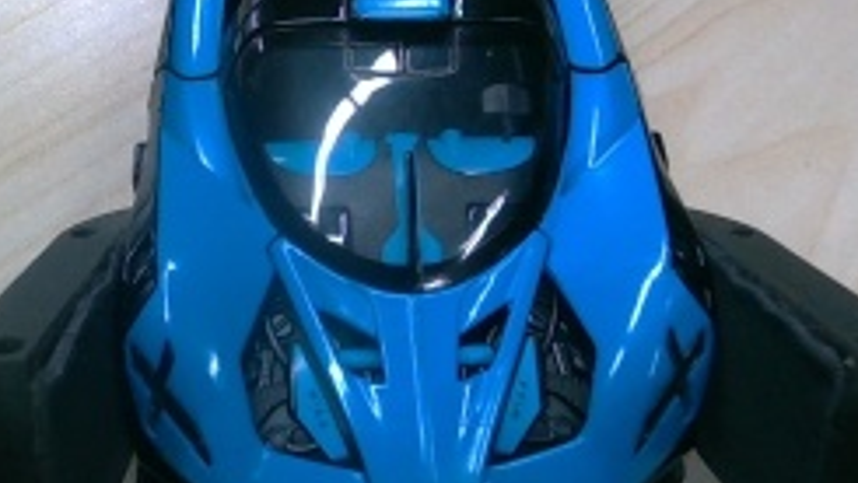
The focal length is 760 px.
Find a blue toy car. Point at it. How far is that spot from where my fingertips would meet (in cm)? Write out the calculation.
Where the fingertips would meet: pixel (394, 261), depth ~ 11.4 cm
Blue toy car: pixel (418, 344), depth ~ 7.4 cm
Ahead = object depth - fingertip depth = 7.4 - 11.4 = -4.0 cm
Right of the fingertips ~ -0.1 cm
Down from the fingertips ~ 0.6 cm
Distance = sqrt(ahead**2 + right**2 + down**2) = sqrt((-4.0)**2 + (-0.1)**2 + 0.6**2) = 4.0 cm
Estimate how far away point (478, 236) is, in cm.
7.8
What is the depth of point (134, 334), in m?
0.077
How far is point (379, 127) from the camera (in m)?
0.080
